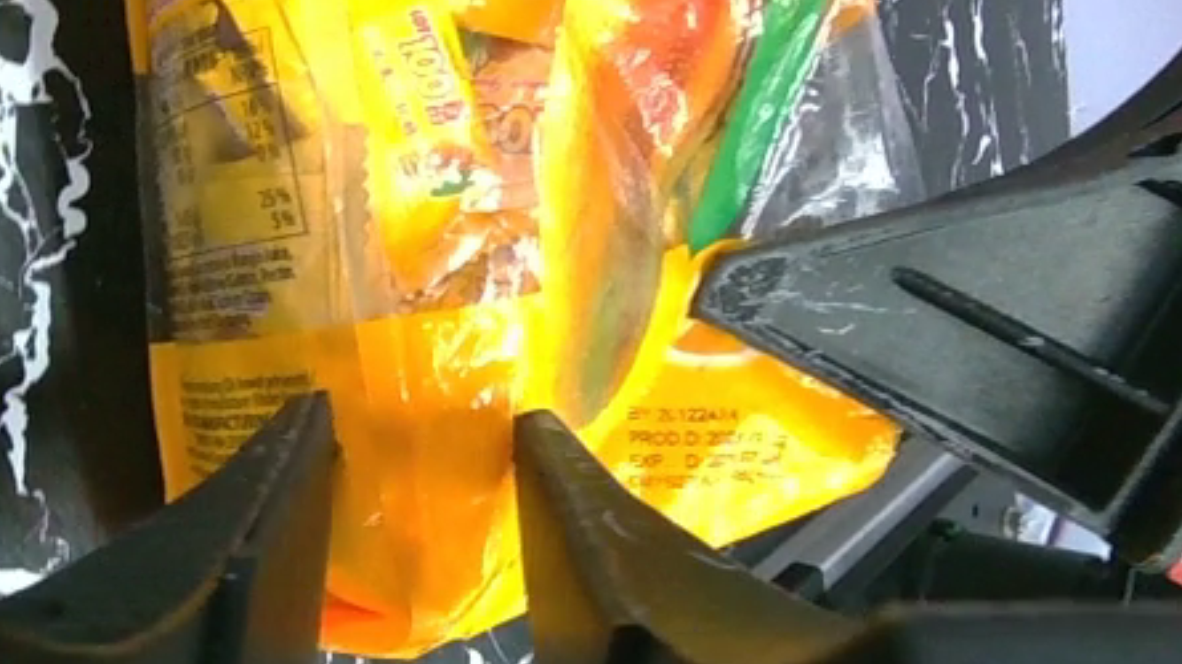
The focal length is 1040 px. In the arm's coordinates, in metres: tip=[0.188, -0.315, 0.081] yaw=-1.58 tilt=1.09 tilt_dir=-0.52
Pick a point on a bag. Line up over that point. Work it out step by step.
Bag: pixel (500, 41)
Spot straight below the gripper: (428, 436)
Gap right in the picture ≈ 0.005 m
Gap up in the picture ≈ 0.057 m
Picture right, in the arm's axes = (cos(yaw), sin(yaw)) = (cos(-1.58), sin(-1.58)) = (-0.009, -1.000)
Picture up, in the arm's axes = (-sin(yaw), cos(yaw)) = (1.000, -0.009)
Move = gap right × picture right + gap up × picture up = 0.005 × (-0.009, -1.000) + 0.057 × (1.000, -0.009) = (0.057, -0.006) m
New position = tip + move = (0.188, -0.315) + (0.057, -0.006) = (0.245, -0.321) m
Distance to move = √(0.057² + (-0.006)²) = 0.057 m
Lined up already (within 0.02 m)? 0.057 ≥ 0.02, so no
